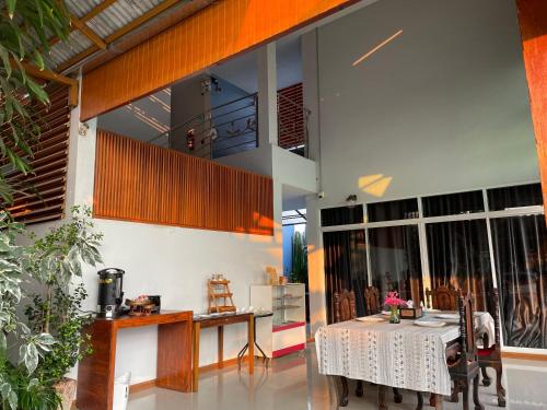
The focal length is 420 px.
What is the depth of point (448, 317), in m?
4.832
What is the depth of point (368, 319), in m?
4.723
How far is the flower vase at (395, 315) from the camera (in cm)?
452.7
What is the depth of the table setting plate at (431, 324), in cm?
422.7
